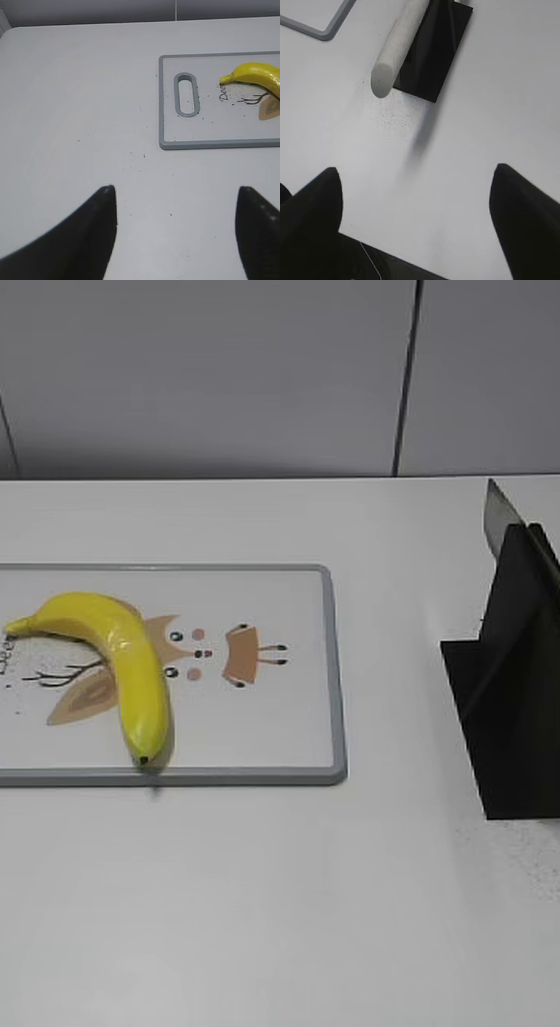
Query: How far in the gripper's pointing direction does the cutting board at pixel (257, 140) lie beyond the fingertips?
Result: 11 inches.
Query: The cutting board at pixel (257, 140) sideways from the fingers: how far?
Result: 5 inches to the right.
